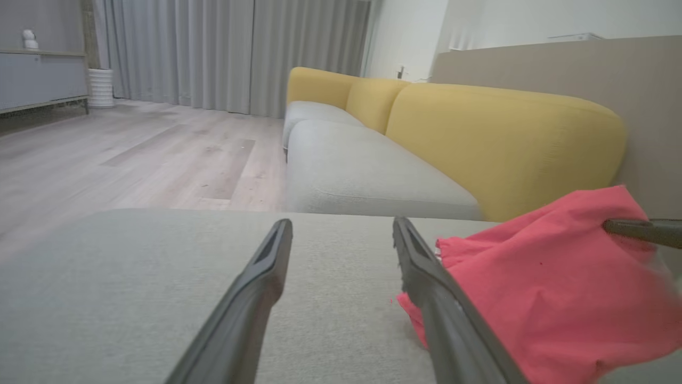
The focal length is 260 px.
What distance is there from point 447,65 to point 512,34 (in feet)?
1.223

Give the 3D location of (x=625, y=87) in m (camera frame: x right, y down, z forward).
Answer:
(0.837, -0.340, 0.715)

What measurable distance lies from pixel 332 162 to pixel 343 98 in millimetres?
2211

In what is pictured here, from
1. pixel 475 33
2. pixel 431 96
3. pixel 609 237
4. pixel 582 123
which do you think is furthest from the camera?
pixel 475 33

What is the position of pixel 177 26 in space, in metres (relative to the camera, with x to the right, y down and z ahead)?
(-1.941, -2.092, 2.986)

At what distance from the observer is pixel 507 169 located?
0.773 metres

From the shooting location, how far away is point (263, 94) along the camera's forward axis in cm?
350.2

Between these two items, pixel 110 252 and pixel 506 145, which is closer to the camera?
pixel 110 252

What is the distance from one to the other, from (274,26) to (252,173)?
2583mm

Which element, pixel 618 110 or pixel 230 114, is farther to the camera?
pixel 230 114

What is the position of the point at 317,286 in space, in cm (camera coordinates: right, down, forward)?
(-2.7, 9.4, 29.5)

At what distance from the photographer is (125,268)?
0.925ft

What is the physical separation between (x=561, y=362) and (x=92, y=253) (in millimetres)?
487

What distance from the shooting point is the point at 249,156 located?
1903 millimetres

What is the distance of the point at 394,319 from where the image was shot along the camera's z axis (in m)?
0.267

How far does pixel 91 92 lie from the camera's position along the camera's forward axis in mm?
2239

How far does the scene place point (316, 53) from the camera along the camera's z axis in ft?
11.218

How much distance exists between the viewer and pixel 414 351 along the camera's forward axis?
0.239 meters

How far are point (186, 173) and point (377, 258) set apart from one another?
4.733 ft

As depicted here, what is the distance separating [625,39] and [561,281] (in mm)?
1007

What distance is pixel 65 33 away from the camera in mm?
2204

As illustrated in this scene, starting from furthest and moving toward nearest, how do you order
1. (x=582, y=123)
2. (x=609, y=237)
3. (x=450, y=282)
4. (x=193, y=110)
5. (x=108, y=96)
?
(x=193, y=110) → (x=108, y=96) → (x=582, y=123) → (x=609, y=237) → (x=450, y=282)
